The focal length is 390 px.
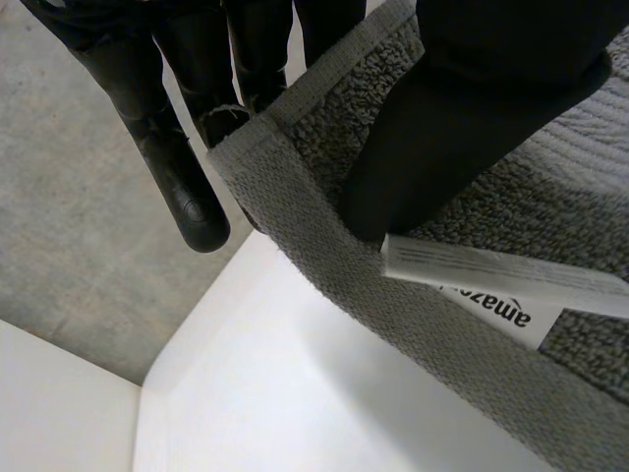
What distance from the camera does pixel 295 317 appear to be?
0.315 meters

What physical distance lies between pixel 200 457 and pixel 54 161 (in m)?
0.417

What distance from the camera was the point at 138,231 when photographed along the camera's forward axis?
1.795 feet

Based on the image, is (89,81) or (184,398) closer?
(184,398)

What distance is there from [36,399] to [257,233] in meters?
0.326

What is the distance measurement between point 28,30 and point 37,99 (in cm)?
7.9

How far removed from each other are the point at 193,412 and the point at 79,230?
313 millimetres

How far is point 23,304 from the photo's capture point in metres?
0.513

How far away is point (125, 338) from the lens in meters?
0.566

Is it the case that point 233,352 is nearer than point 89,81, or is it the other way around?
point 233,352

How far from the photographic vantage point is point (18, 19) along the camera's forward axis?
45.9cm

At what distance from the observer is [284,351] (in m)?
0.297

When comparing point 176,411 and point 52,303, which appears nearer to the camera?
point 176,411

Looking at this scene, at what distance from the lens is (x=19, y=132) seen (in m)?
0.478

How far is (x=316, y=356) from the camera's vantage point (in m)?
0.260

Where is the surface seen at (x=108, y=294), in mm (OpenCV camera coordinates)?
(-295, 79, 547)

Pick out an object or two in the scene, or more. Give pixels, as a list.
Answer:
- white label [483,284]

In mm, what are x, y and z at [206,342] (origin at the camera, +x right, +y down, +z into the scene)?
(-125, 119, 444)
